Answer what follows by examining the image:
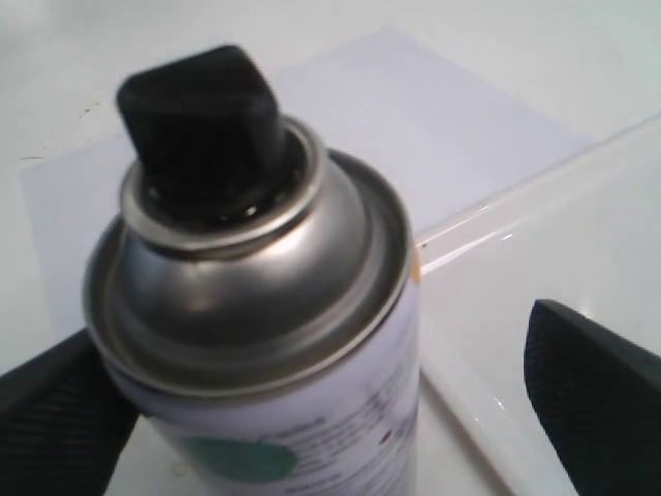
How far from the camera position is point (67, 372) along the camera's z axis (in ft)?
0.288

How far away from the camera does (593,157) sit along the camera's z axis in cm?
28.8

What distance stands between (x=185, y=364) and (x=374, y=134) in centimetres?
27.2

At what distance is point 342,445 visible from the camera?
88 mm

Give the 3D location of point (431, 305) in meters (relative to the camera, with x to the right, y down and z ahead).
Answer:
(0.046, 0.036, 0.231)

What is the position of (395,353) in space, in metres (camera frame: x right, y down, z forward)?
(0.011, 0.021, 0.085)

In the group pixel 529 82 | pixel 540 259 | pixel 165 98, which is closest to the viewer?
pixel 165 98

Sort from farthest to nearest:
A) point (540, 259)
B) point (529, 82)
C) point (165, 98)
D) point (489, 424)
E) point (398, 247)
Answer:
point (529, 82)
point (540, 259)
point (489, 424)
point (398, 247)
point (165, 98)

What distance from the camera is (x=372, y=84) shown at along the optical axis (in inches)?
14.72

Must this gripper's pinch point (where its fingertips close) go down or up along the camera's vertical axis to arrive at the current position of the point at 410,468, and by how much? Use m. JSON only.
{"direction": "down", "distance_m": 0.029}

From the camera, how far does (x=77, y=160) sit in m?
0.344

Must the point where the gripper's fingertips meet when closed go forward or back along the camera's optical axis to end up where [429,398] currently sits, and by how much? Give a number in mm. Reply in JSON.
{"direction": "forward", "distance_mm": 85}

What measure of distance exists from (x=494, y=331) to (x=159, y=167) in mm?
186

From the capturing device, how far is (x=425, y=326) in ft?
0.728

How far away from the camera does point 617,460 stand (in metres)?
0.086

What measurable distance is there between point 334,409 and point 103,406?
1.96 inches

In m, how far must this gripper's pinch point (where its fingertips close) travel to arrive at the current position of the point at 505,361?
0.118

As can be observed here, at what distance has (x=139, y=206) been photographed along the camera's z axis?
0.244 feet

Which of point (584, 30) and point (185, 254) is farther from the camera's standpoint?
point (584, 30)

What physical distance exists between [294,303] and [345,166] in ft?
0.113

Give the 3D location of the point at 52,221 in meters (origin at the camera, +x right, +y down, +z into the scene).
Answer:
(-0.164, -0.003, 0.304)

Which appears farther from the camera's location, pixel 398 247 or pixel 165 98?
pixel 398 247

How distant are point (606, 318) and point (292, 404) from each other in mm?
193

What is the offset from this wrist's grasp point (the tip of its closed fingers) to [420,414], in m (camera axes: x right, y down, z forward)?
(0.034, 0.040, 0.081)

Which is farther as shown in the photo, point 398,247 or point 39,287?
point 39,287

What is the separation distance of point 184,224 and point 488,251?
0.205m

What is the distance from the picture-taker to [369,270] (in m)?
0.081
